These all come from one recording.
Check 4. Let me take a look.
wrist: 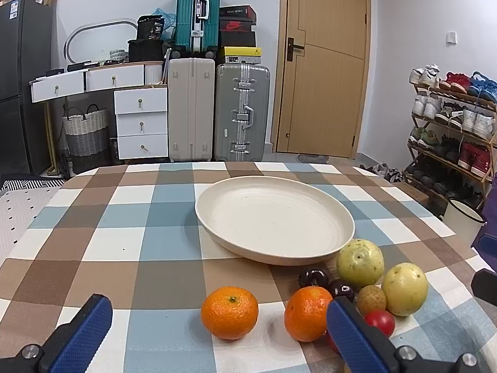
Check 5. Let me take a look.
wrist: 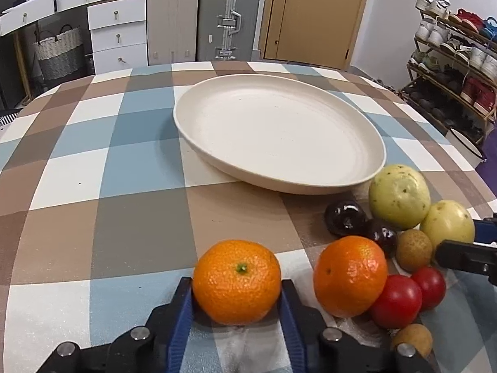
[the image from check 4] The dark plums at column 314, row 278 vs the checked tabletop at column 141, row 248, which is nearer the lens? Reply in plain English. That's the dark plums.
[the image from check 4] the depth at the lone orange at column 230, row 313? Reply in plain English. Somewhere near 166 mm.
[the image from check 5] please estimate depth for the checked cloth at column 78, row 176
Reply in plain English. That's 178 mm.
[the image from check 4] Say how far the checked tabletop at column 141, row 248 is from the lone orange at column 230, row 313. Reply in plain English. Around 144 mm.
